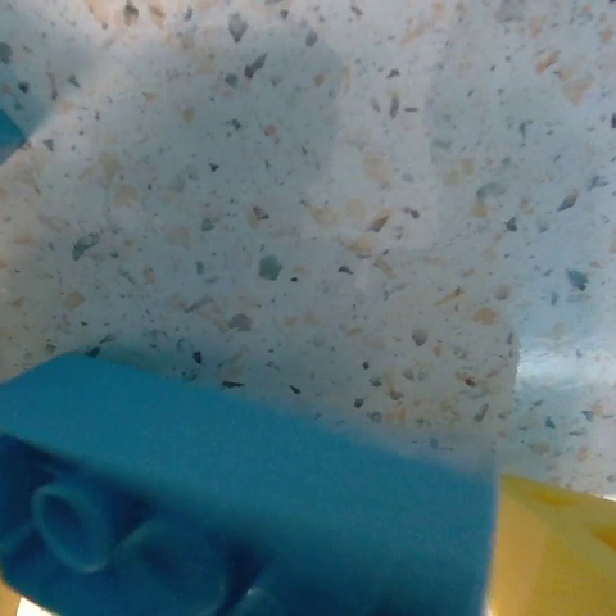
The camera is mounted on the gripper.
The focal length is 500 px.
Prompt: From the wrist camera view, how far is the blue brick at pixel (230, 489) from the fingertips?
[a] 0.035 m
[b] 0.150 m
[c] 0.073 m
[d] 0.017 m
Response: [a] 0.035 m

